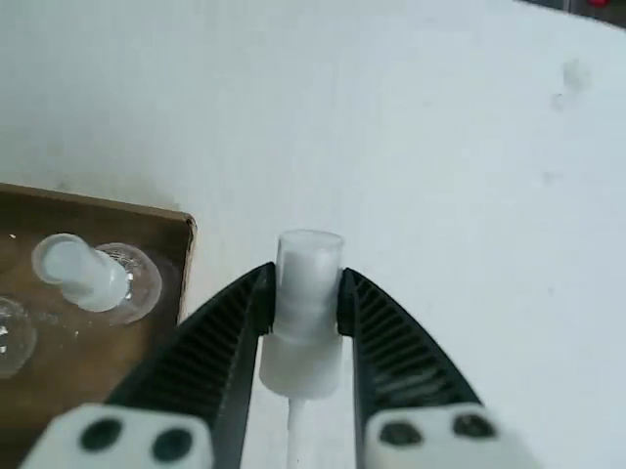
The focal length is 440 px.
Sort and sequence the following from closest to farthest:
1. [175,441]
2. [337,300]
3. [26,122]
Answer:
[175,441] < [337,300] < [26,122]

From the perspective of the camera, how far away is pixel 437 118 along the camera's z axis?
39.8 centimetres

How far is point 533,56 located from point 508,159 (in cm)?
11.2

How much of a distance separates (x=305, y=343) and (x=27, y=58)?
1.123 feet

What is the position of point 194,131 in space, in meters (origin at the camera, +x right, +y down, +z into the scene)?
(-0.091, -0.078, 0.356)

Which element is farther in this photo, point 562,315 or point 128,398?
point 562,315

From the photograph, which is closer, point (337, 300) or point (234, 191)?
point (337, 300)

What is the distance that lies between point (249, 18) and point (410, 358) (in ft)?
1.177

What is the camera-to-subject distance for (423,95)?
400 mm

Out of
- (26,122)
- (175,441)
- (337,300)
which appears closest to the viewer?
(175,441)

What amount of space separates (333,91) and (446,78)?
0.109m

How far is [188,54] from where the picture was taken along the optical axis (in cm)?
36.6

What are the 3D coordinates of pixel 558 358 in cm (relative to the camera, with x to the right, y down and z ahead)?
(21.2, 11.0, 37.8)

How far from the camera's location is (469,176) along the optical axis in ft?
1.293

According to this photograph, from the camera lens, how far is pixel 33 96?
34.1 centimetres

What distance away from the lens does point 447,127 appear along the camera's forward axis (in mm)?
399

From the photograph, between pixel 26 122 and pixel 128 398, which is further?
pixel 26 122

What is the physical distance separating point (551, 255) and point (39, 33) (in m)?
0.463

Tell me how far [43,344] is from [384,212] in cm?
27.0

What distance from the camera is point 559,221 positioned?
402mm

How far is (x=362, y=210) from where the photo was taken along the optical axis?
370 mm

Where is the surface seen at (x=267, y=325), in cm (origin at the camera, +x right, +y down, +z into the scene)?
(-1.2, 3.0, 13.7)

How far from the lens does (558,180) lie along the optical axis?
40.9cm
